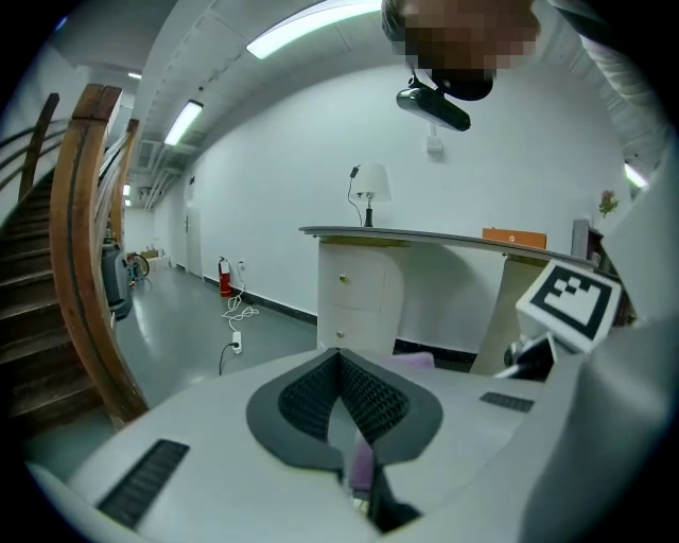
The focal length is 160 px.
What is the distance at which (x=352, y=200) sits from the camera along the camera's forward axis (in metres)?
1.00

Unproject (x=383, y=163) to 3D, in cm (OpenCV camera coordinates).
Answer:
(28.4, -66.8, 87.8)

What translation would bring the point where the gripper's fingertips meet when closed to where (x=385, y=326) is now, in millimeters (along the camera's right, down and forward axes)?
(174, 160, 474)

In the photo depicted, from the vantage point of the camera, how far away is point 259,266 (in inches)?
57.90

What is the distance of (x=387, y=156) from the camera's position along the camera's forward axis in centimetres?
85.8

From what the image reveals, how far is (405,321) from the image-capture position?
0.97 metres

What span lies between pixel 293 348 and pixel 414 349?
0.81 metres

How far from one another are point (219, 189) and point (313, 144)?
4.834 ft

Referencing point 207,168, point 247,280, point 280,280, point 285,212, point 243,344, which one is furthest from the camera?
point 207,168

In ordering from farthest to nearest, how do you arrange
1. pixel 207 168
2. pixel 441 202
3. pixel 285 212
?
pixel 207 168
pixel 285 212
pixel 441 202

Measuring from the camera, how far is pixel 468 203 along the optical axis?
2.364 feet

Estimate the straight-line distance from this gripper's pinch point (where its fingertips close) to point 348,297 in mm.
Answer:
437

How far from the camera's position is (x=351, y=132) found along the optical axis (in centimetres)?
91.5

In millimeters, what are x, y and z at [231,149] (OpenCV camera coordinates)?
(-1304, -1498, 1480)

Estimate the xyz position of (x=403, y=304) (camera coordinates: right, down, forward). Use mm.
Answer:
(413, 217, 959)

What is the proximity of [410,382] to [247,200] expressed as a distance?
5.974ft

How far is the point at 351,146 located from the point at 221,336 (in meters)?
1.63

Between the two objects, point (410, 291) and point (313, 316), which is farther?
point (313, 316)

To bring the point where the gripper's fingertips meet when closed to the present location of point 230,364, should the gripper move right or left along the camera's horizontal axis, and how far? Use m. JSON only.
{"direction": "left", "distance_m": 0.624}

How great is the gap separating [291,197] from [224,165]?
1.34 meters

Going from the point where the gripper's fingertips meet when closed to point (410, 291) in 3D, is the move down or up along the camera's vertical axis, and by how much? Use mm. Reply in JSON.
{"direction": "down", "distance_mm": 73}

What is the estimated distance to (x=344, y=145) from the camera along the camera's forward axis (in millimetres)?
955

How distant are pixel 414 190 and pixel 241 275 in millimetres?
1799

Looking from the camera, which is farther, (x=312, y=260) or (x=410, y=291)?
(x=312, y=260)

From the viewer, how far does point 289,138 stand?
1126mm

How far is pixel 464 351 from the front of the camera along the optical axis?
82.1 centimetres

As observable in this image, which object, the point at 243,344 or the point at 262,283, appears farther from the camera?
the point at 262,283
